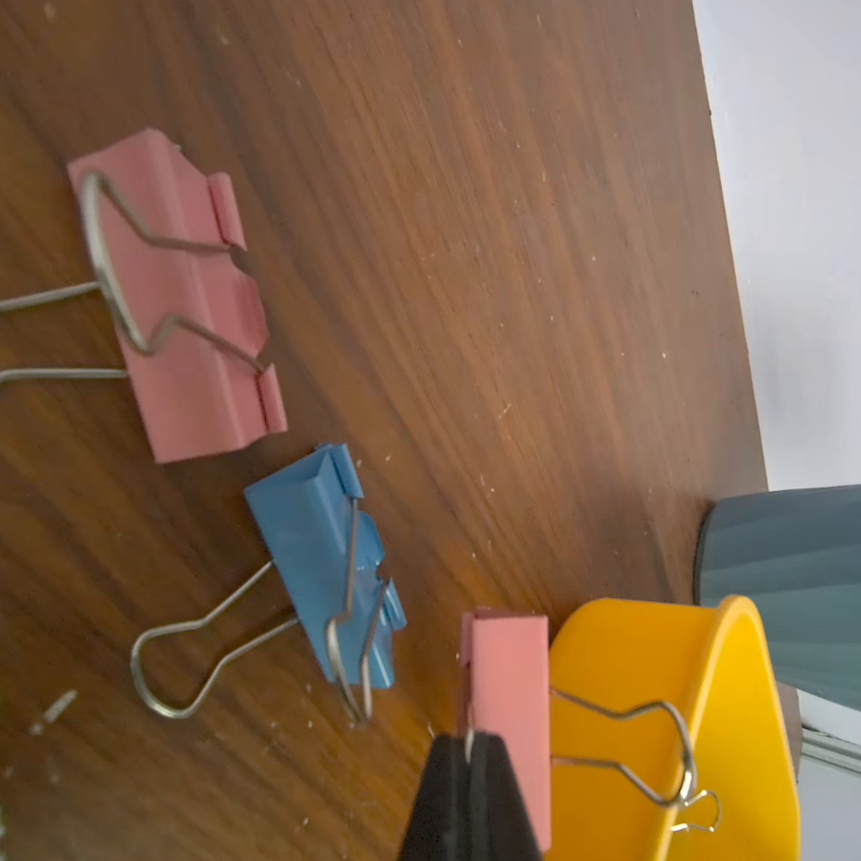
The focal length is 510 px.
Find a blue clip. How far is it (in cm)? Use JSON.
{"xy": [322, 540], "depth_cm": 11.3}
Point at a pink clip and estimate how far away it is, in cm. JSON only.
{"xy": [185, 306], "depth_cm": 9.2}
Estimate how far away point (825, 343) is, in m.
0.43
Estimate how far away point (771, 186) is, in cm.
38.7
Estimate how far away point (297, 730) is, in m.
0.13
